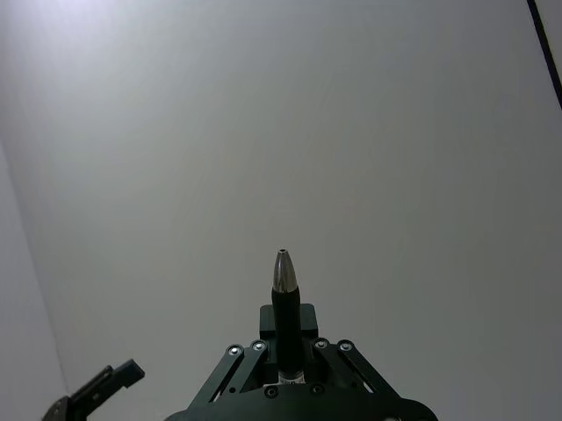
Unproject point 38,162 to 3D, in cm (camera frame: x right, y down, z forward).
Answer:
(-49.8, -10.0, 70.9)

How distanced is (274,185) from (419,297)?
0.627ft

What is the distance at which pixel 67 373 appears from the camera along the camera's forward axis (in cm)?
79.2

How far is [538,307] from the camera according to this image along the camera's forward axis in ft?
0.893

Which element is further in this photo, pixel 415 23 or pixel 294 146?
pixel 294 146

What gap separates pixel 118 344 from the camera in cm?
64.6

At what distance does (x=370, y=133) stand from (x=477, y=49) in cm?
10.5

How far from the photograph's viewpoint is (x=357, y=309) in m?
0.364

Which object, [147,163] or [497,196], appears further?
[147,163]

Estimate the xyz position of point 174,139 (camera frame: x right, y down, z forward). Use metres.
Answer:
(-0.145, -0.098, 0.477)

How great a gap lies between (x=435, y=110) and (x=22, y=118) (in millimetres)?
803

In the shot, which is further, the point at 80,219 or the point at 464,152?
the point at 80,219

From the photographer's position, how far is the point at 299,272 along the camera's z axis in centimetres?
39.9

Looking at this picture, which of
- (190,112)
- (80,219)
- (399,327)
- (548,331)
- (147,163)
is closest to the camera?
(548,331)

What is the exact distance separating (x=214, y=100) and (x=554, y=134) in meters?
0.340

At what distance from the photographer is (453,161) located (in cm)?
28.8

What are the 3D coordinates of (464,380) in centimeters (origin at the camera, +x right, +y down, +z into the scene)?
(17.0, 15.6, 31.5)

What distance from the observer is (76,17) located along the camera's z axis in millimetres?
561

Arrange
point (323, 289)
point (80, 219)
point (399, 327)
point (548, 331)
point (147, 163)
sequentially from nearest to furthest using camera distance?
point (548, 331) → point (399, 327) → point (323, 289) → point (147, 163) → point (80, 219)

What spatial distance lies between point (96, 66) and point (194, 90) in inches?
9.14

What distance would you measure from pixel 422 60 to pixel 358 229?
16.2cm

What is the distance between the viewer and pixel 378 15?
0.300 metres

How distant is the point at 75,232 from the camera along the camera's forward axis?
0.663m
